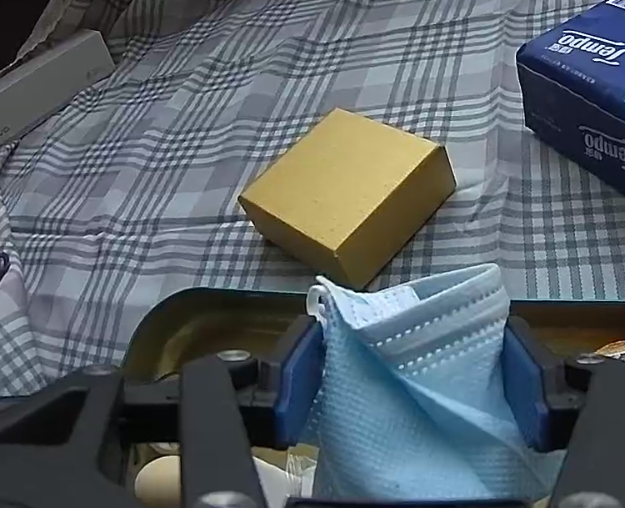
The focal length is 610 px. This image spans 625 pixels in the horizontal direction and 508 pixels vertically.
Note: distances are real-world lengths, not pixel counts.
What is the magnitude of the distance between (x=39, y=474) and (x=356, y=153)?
0.291m

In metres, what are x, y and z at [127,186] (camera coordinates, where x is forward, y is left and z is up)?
(0.469, 0.144, 0.049)

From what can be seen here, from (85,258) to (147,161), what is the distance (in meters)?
0.096

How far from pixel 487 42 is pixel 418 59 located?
52mm

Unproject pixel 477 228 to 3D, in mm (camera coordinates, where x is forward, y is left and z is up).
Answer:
(318, -85, 13)

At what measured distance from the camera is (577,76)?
0.912 feet

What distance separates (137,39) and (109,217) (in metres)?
0.325

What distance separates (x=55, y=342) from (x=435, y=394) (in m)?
0.341

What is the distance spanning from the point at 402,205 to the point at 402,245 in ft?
0.075

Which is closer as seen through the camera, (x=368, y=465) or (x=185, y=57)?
(x=368, y=465)

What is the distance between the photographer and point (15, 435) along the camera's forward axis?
80 mm

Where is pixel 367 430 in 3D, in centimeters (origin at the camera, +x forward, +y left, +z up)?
(12.4, -1.0, -3.6)

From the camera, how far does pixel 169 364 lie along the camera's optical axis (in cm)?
34.0

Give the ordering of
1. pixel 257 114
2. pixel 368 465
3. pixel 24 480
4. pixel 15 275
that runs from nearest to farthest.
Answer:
pixel 24 480, pixel 368 465, pixel 15 275, pixel 257 114

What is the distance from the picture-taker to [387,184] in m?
0.315

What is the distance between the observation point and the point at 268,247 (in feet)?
1.213

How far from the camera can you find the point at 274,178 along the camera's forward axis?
352mm

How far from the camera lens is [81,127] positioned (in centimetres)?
58.4

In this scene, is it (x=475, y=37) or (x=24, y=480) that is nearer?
(x=24, y=480)

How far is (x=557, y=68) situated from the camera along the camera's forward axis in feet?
0.945

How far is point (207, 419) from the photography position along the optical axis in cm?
8.3

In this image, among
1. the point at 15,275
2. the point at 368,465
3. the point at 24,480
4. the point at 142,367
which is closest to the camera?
the point at 24,480

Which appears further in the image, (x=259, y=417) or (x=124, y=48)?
(x=124, y=48)
